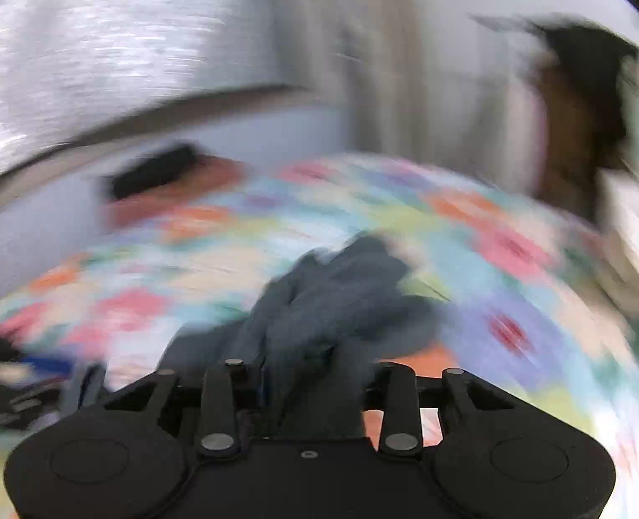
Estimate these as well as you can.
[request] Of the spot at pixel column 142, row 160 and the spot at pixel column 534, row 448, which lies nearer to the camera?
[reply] the spot at pixel column 534, row 448
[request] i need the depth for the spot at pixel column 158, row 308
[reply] about 41.2 cm
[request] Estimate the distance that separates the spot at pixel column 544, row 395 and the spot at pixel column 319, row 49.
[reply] about 142.9 cm
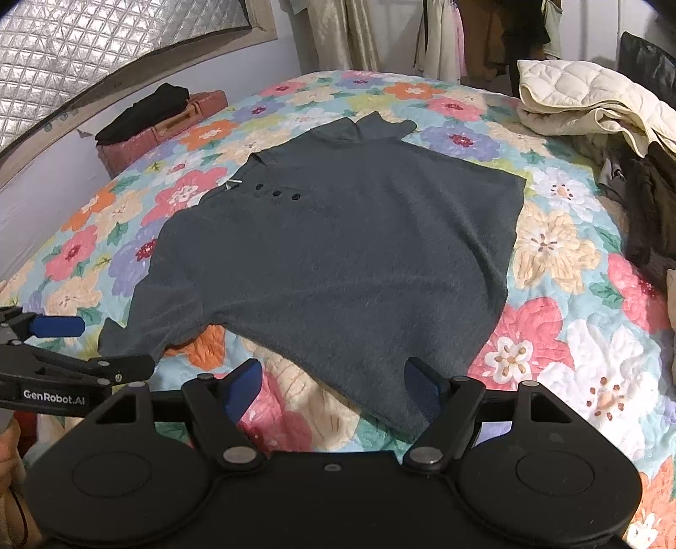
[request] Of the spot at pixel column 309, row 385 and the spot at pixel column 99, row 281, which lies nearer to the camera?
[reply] the spot at pixel column 309, row 385
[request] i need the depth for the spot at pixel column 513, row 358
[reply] about 26.1 cm
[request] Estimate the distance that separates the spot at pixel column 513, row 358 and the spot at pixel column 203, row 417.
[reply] about 28.2 cm
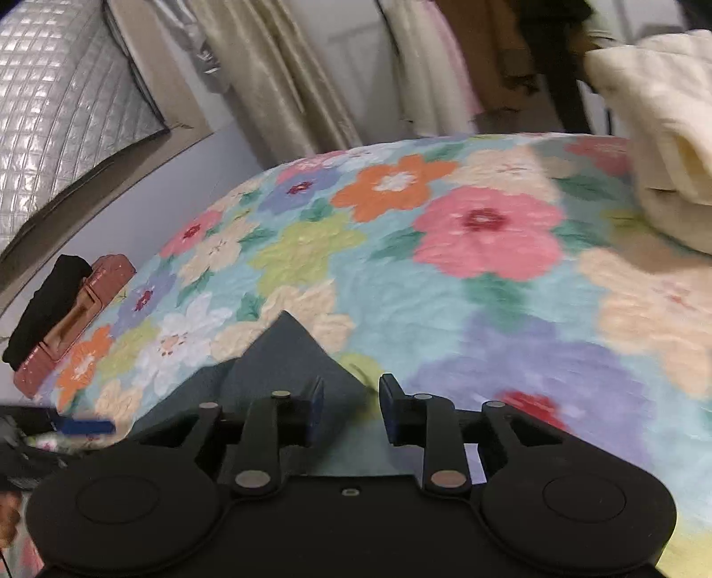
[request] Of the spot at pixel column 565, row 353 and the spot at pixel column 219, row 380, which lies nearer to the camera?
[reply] the spot at pixel column 565, row 353
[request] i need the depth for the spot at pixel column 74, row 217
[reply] about 70.4 cm
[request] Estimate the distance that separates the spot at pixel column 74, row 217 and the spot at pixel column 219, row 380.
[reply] about 90.2 cm
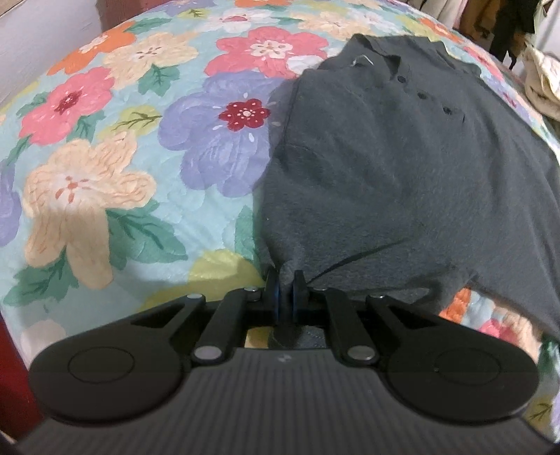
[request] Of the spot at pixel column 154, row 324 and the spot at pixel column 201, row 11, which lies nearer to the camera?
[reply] the spot at pixel column 154, row 324
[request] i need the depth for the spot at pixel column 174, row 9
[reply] about 36.5 cm
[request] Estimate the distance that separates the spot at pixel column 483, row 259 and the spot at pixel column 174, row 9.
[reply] about 62.8 cm
